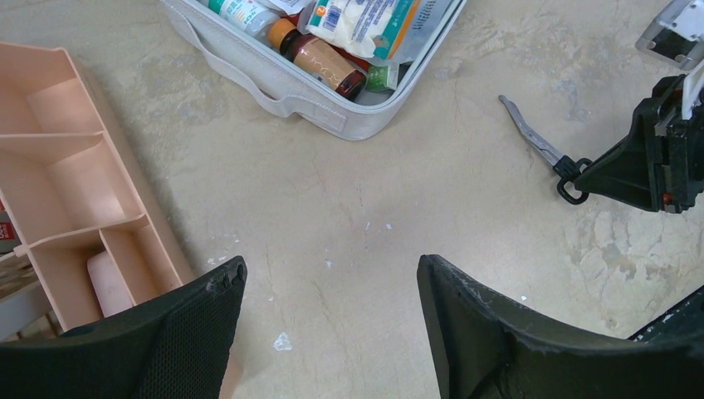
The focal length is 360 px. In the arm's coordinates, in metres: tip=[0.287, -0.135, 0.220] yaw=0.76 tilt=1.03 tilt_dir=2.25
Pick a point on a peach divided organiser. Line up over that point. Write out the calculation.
Peach divided organiser: pixel (79, 201)
Spot straight below the gripper: (319, 269)
Gap right in the image ~ -0.207 m
Gap up in the image ~ 0.054 m
Image right, in the arm's axes = (cos(yaw), sin(yaw)) = (cos(0.76), sin(0.76)) = (0.725, 0.689)
Image up, in the arm's axes = (-sin(yaw), cos(yaw)) = (-0.689, 0.725)
Move = gap right * image right + gap up * image up = -0.207 * (0.725, 0.689) + 0.054 * (-0.689, 0.725) = (-0.187, -0.103) m
Goal = tip + move = (0.287, -0.135) + (-0.187, -0.103) = (0.100, -0.238) m
Length of the move = sqrt((-0.187)**2 + (-0.103)**2) = 0.213 m
Lined up already (within 0.02 m)? 0.213 >= 0.02, so no
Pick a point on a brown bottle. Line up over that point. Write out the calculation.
Brown bottle: pixel (304, 49)
Spot straight below the gripper: (319, 269)
Gap right in the image ~ -0.022 m
Gap up in the image ~ 0.197 m
Image right, in the arm's axes = (cos(yaw), sin(yaw)) = (cos(0.76), sin(0.76)) = (0.725, 0.689)
Image up, in the arm's axes = (-sin(yaw), cos(yaw)) = (-0.689, 0.725)
Move = gap right * image right + gap up * image up = -0.022 * (0.725, 0.689) + 0.197 * (-0.689, 0.725) = (-0.152, 0.128) m
Goal = tip + move = (0.287, -0.135) + (-0.152, 0.128) = (0.135, -0.007) m
Length of the move = sqrt((-0.152)**2 + 0.128**2) = 0.199 m
Lined up already (within 0.02 m)? 0.199 >= 0.02, so no
